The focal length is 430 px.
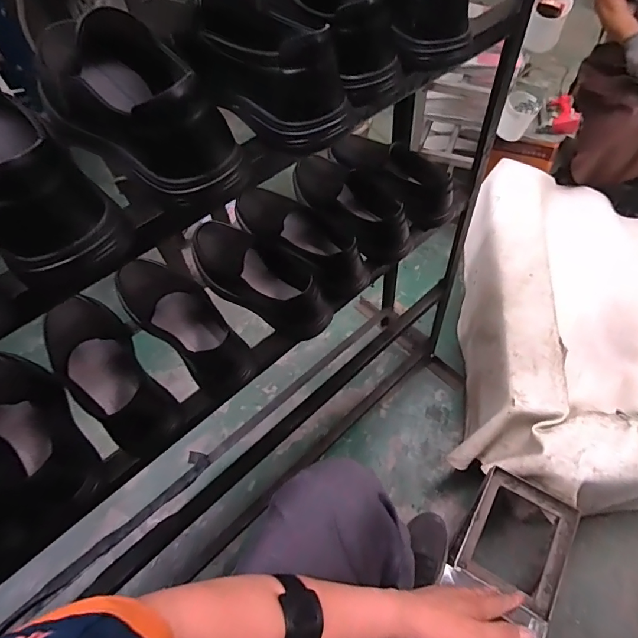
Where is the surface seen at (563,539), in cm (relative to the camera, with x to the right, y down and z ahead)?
(49.6, 44.1, 81.8)

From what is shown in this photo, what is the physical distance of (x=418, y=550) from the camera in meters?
0.778

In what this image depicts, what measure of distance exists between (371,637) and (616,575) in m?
0.995

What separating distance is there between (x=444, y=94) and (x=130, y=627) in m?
1.372

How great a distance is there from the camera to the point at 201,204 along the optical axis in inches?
14.47

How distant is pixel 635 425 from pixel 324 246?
755 millimetres

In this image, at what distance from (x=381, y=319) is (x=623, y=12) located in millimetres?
1239

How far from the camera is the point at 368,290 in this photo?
4.774 ft

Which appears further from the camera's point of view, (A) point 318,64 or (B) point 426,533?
(B) point 426,533

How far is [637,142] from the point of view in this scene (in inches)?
51.11

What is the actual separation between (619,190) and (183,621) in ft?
5.879

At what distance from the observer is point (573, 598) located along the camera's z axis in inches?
39.51

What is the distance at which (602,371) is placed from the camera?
3.336 feet

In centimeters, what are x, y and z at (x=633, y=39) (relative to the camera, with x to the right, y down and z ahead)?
(101.8, -90.2, 125.0)

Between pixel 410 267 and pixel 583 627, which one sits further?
pixel 410 267

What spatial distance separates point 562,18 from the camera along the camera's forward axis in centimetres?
88.2

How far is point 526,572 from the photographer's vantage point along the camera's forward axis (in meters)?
0.967

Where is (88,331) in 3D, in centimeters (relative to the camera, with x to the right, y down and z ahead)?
(-31.4, 1.5, 64.4)

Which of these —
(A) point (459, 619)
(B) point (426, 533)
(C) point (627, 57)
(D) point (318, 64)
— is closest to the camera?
(D) point (318, 64)

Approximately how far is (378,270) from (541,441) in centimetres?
52.3

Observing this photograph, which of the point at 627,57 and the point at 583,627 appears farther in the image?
the point at 627,57

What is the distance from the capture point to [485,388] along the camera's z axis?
1.043 meters

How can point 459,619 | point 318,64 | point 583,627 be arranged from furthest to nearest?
1. point 583,627
2. point 459,619
3. point 318,64
